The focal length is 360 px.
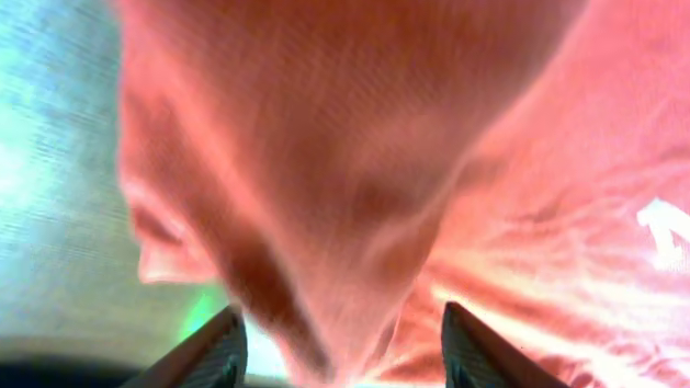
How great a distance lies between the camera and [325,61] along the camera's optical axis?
64 millimetres

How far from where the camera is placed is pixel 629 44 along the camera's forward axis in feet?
0.210

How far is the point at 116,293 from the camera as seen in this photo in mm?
125

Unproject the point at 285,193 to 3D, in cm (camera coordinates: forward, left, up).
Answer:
(8.3, 1.4, 0.0)

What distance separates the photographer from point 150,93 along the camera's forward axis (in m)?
0.068

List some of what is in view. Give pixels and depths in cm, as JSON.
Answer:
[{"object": "orange-red shirt", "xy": [357, 140], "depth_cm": 7.5}, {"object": "table", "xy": [49, 217], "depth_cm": 9.4}]

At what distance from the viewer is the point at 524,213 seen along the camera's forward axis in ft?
0.320

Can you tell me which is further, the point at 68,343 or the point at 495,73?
the point at 68,343

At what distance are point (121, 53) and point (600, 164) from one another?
0.348 ft

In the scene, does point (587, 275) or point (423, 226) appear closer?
point (423, 226)

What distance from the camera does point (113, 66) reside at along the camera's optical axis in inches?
2.51

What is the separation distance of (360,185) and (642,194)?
3.08 inches

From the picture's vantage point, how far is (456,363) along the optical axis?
82mm

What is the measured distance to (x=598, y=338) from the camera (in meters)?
0.172

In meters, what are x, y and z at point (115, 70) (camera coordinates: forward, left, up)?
(0.064, 0.042, 0.022)

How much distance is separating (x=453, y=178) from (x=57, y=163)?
9.1cm

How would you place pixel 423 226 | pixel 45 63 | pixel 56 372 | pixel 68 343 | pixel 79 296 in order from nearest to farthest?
pixel 45 63 < pixel 423 226 < pixel 79 296 < pixel 68 343 < pixel 56 372
